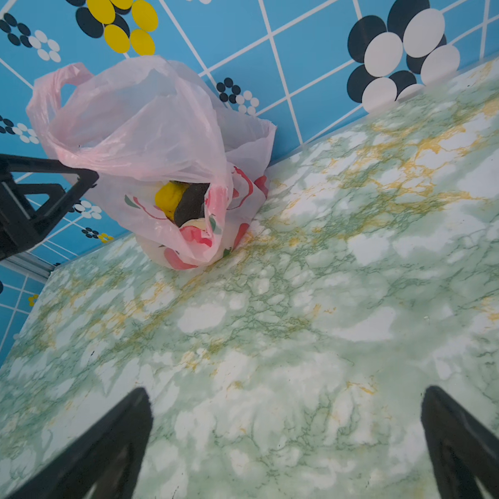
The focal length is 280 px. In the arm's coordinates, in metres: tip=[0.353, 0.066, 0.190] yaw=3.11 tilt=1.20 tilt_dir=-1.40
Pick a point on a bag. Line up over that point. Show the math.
Bag: pixel (145, 138)
Going straight down, the gripper lands at: (381, 452)
Gap right in the image ≈ -0.135 m
Gap up in the image ≈ 0.222 m
Image right, in the arm's axes = (cos(yaw), sin(yaw)) = (cos(3.11), sin(3.11)) = (-1.000, 0.032)
Image up, in the arm's axes = (-sin(yaw), cos(yaw)) = (-0.032, -1.000)
Move = gap right × image right + gap up × image up = -0.135 × (-1.000, 0.032) + 0.222 × (-0.032, -1.000) = (0.128, -0.226) m
Target = tip + move = (0.353, 0.066) + (0.128, -0.226) = (0.481, -0.160) m
Length of the move = √(0.128² + (-0.226)²) = 0.260 m
Lined up to begin with (within 0.02 m)? 0.260 ≥ 0.02, so no
